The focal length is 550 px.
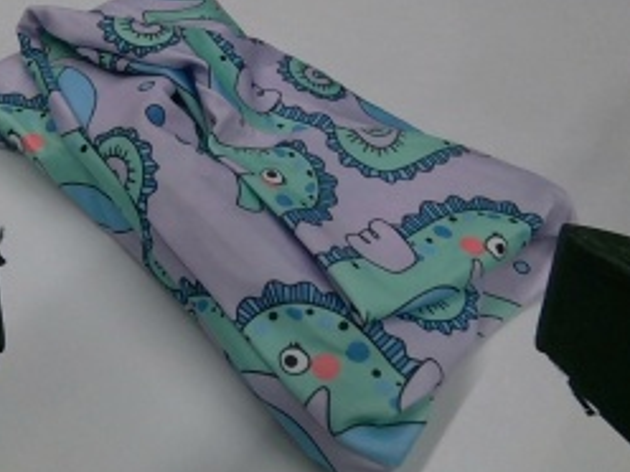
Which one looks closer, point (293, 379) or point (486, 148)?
point (293, 379)

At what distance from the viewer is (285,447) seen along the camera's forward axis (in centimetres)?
17.5

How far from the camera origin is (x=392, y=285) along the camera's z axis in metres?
0.178

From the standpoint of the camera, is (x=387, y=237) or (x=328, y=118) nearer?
(x=387, y=237)

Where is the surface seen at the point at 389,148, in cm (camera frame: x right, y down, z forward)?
(2.8, -3.4, 22.1)

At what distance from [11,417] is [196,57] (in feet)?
0.449

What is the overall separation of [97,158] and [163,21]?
8.1cm

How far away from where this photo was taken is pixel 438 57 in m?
0.333

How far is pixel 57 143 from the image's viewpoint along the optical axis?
196mm

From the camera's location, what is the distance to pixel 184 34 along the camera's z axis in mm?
209

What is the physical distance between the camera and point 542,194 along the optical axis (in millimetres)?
223

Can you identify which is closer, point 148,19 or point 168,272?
point 168,272

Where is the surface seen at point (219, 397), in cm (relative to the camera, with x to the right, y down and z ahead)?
(-3.2, 5.3, 17.9)

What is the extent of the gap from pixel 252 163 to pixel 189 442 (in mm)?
98

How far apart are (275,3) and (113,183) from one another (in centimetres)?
19.6

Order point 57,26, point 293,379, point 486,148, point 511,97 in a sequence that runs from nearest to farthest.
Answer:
point 293,379
point 57,26
point 486,148
point 511,97

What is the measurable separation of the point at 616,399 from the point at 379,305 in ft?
0.318

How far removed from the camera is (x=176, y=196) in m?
0.175

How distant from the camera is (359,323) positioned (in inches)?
6.52

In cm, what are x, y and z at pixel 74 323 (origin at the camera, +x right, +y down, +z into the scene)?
(-8.3, 3.0, 18.0)

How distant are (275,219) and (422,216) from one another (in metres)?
0.057

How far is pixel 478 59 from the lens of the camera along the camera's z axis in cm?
33.9

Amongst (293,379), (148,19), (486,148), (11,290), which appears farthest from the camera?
(486,148)
